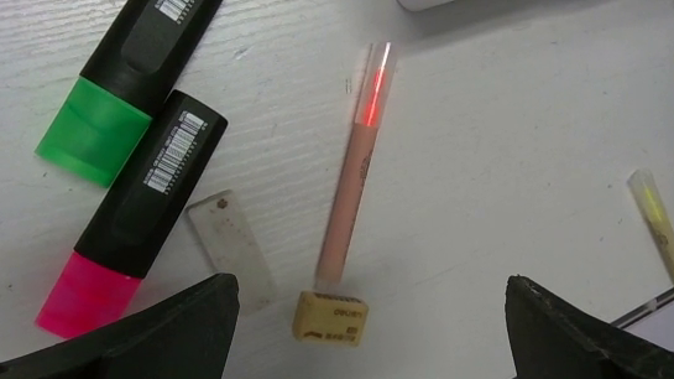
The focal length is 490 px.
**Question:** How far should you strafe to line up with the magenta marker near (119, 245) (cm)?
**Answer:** Left: 9.6 centimetres.

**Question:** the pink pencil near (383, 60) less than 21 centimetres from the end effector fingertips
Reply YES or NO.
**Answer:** YES.

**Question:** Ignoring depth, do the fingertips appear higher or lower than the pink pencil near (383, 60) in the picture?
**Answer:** Lower.

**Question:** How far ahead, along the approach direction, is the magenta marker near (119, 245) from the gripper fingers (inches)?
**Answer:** 1.2 inches.

